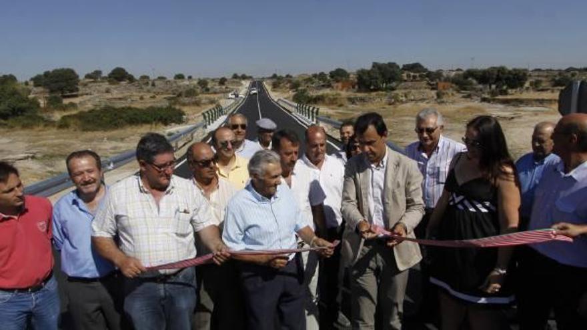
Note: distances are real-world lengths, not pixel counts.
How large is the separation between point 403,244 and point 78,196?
2.58 metres

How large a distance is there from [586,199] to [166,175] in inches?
109

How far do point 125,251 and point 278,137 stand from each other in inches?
69.3

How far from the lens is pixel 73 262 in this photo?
365cm

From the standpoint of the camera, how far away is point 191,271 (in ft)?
12.1

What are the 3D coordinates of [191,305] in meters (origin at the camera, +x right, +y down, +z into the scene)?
(-0.77, 1.05, 3.70)

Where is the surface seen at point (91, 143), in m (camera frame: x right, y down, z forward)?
(-9.71, -1.02, 23.75)

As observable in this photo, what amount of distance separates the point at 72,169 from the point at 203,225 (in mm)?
1060

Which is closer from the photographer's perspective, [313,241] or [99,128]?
[313,241]

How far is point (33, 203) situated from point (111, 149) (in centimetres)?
1898

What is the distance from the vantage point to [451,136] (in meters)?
23.3

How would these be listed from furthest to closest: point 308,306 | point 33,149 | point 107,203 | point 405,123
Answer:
point 405,123 > point 33,149 > point 308,306 > point 107,203

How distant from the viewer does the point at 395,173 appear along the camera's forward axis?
404cm

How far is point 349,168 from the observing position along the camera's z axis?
4242mm

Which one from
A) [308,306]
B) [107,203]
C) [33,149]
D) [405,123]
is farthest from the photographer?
[405,123]

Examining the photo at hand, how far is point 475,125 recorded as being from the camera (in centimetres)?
352

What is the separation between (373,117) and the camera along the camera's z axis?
13.1 ft

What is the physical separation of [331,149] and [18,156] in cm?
1274

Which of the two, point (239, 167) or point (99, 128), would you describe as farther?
point (99, 128)

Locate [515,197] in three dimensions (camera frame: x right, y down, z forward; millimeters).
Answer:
(1531, 226, 3420)

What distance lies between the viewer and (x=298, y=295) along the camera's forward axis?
155 inches

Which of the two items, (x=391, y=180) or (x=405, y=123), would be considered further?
(x=405, y=123)

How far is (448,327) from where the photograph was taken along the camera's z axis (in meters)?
3.85
